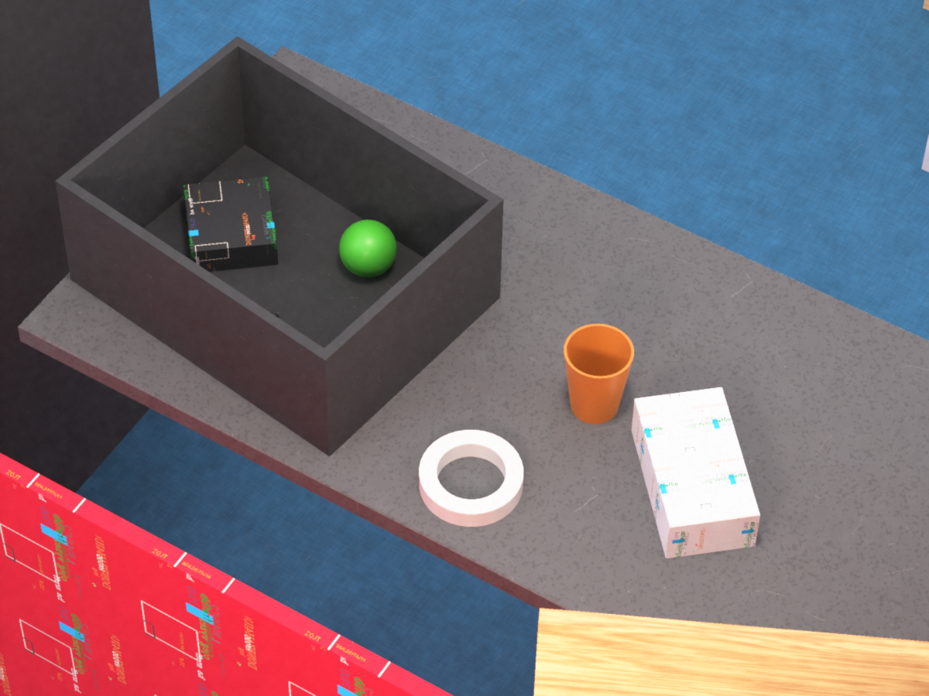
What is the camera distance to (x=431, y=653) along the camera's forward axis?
12.385 ft

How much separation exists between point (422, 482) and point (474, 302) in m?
0.253

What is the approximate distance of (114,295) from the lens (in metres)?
3.100

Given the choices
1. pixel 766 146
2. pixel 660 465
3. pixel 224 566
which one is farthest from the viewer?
pixel 766 146

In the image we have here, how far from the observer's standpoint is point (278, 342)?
2906 mm

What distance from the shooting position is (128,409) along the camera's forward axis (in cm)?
397.5

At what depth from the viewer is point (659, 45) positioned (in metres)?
4.537

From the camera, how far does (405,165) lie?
10.095 feet

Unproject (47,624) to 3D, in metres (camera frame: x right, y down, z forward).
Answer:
(-0.457, 0.303, 2.970)

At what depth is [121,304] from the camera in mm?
3103

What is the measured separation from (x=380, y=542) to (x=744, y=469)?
1073mm

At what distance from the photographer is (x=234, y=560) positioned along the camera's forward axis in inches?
152.33

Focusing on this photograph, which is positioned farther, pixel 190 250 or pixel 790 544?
pixel 190 250

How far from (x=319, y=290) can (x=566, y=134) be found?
4.381ft

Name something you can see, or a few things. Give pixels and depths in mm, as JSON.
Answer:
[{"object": "cup", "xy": [597, 370], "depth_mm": 3039}]

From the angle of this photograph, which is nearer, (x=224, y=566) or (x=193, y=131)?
(x=193, y=131)

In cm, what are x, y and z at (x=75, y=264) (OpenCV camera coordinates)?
(-44.8, -9.6, 311.8)

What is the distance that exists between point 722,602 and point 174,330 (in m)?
0.690
